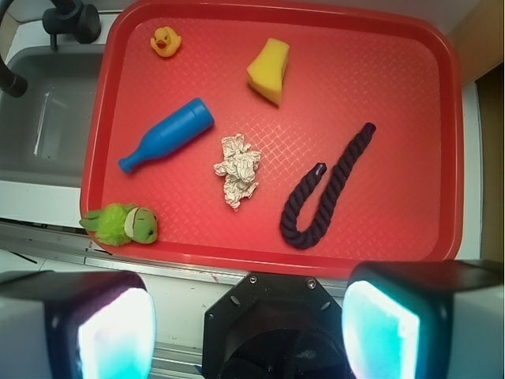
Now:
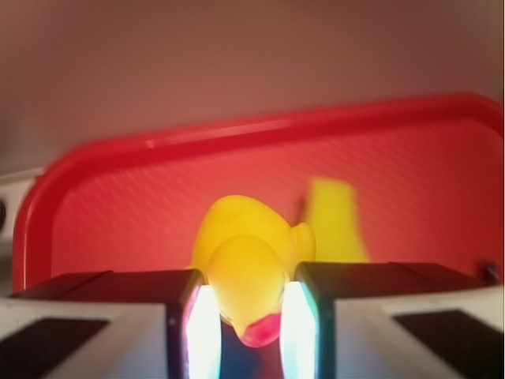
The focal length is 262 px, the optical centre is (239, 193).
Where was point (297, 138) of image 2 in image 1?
[275, 18]
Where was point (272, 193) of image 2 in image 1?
[248, 47]
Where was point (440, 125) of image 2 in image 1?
[381, 35]
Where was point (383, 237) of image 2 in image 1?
[305, 89]
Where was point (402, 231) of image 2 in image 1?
[318, 89]
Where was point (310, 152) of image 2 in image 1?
[281, 29]
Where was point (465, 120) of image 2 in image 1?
[404, 38]
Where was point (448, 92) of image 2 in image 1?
[395, 14]
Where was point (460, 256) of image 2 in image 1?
[351, 114]
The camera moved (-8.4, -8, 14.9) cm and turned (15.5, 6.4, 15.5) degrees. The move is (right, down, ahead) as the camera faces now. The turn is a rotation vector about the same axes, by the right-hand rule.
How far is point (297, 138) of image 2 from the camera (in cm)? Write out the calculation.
Match in image 1: (275, 18)
Lens distortion: too large to triangulate
Depth ~ 20.2 cm
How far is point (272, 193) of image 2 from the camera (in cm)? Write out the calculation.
Match in image 1: (248, 47)
Lens distortion: small
Corrected for the turn = (248, 47) rotated by (-15.5, -6.4, -15.5) degrees = (193, 134)
Shift in x = 193 - 272 = -79 px
Pixels from centre = 193 - 239 = -46 px
Depth = (focal length * move right - pixels from centre * move ahead) / shift = (262 * (-8.4) - (-46) * 14.9) / (-79) = (-2200.8 - (-685.4)) / (-79) = -1515.4 / (-79) = 19.2 cm
